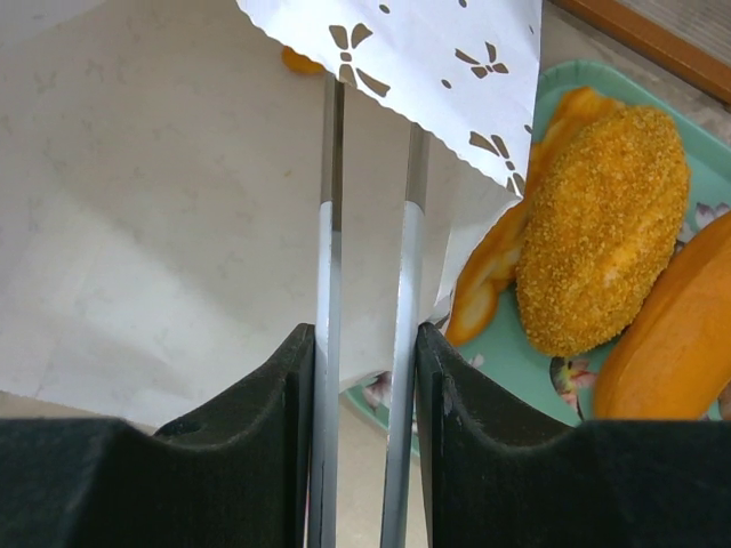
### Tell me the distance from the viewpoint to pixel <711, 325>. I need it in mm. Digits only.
293

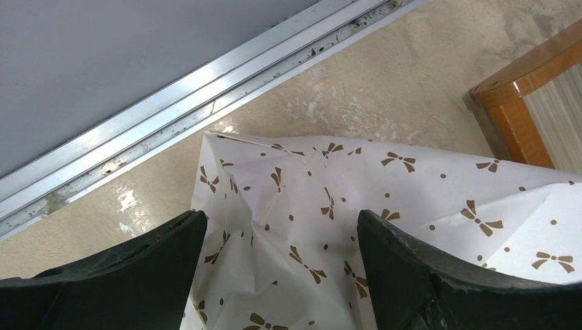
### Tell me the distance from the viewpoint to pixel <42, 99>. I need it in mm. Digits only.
198

